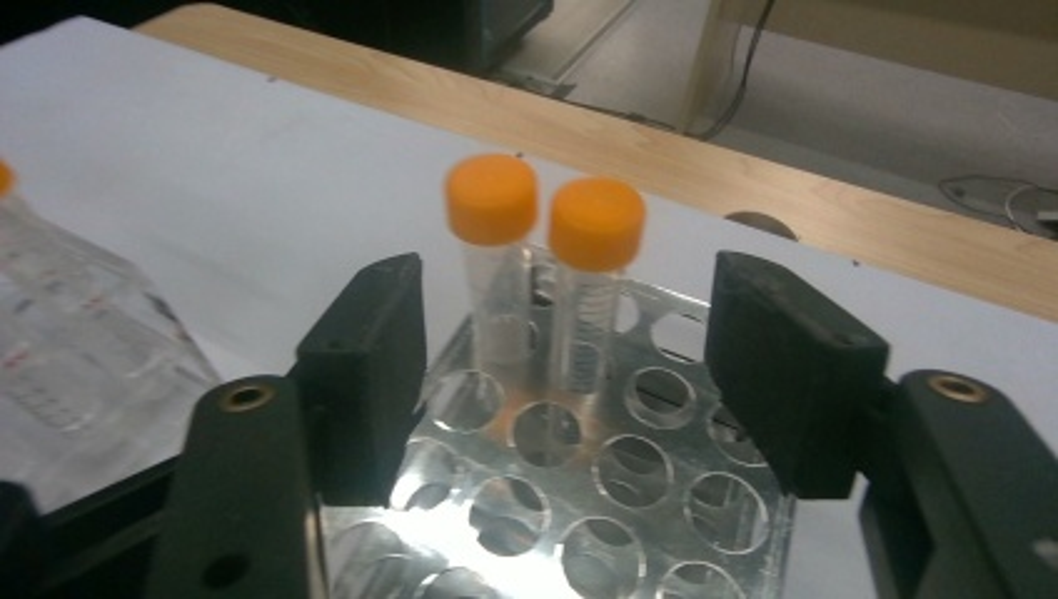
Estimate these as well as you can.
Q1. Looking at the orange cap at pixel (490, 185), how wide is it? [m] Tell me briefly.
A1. 0.019 m wide.

